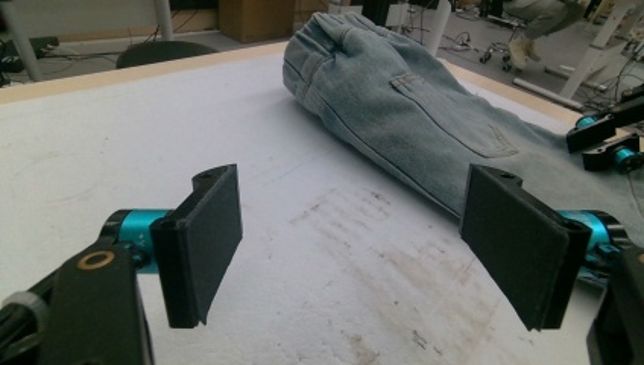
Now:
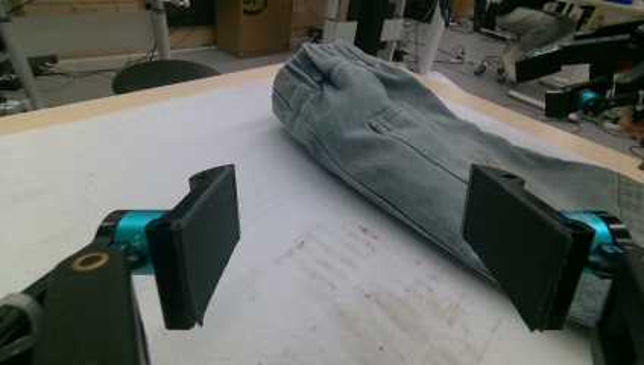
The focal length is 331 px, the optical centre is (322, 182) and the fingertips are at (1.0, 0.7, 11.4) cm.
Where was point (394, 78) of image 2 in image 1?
[406, 47]
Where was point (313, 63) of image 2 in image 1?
[324, 31]
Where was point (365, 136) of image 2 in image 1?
[380, 102]
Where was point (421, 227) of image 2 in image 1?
[433, 194]
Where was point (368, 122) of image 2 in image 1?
[388, 81]
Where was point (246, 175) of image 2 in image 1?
[259, 143]
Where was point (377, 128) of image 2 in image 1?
[398, 87]
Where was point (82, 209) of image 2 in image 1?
[100, 170]
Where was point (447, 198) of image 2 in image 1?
[459, 168]
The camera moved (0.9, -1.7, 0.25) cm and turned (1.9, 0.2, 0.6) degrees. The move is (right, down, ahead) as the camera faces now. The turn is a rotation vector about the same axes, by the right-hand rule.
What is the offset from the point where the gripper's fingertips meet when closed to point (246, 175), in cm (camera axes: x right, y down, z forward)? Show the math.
Same point in image 1: (259, 143)
Lens distortion: small
Without the rotation = (259, 143) rotated by (-1.9, -0.2, -0.6) degrees = (258, 155)
Parallax in y = 155 - 175 = -20 px
Pixels from centre = 155 - 182 = -27 px
Depth = (focal length * move down - pixels from centre * move ahead) / parallax = (331 * (-1.7) - (-27) * 0.25) / (-20) = (-562.7 - (-6.75)) / (-20) = -555.95 / (-20) = 27.8 cm
Right of the camera = (x - centre x) * depth / focal length = (246 - 322) * 27.8 / 331 = -6.4 cm
Down from the camera = (y - centre y) * depth / focal length = (175 - 182) * 27.8 / 331 = -0.6 cm
From the fingertips = (right, down, depth) - fingertips = (-6.4, -0.6, 27.8) - (1.0, 0.7, 11.4) = (-7.4, -1.3, 16.4) cm
Between the fingers? no
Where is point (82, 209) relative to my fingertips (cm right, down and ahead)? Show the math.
Same point in image 1: (100, 170)
Lens distortion: small
Without the rotation = (100, 170) rotated by (-1.9, -0.2, -0.6) degrees = (98, 183)
Parallax in y = 183 - 209 = -26 px
Pixels from centre = 183 - 182 = 1 px
Depth = (focal length * move down - pixels from centre * move ahead) / parallax = (331 * (-1.7) - 1 * 0.25) / (-26) = (-562.7 - 0.25) / (-26) = -562.95 / (-26) = 21.7 cm
Right of the camera: about -15.9 cm
Down from the camera: about 1.8 cm
From the fingertips = (right, down, depth) - fingertips = (-15.9, 1.8, 21.7) - (1.0, 0.7, 11.4) = (-16.9, 1.1, 10.3) cm
Between the fingers? no
